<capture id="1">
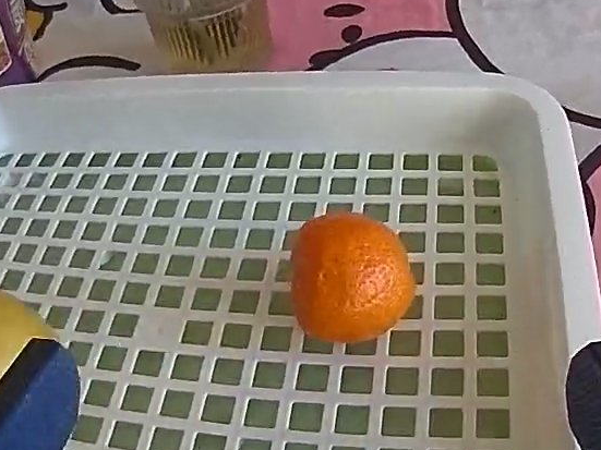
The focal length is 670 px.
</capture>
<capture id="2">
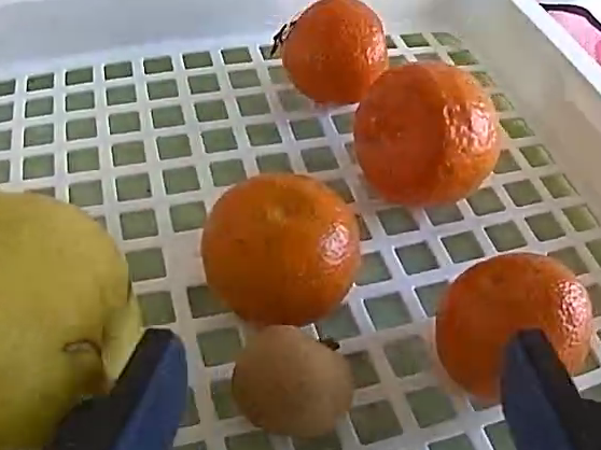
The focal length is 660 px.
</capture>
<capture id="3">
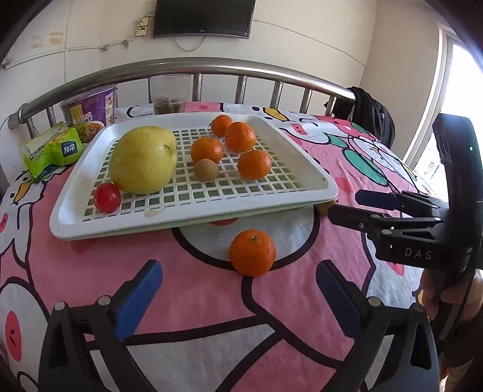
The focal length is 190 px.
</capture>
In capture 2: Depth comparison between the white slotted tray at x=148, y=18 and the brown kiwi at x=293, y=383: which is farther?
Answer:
the white slotted tray
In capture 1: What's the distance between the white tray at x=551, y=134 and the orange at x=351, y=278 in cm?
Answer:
11.3cm
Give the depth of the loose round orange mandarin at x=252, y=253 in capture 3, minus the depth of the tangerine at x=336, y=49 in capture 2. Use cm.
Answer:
-8.7cm
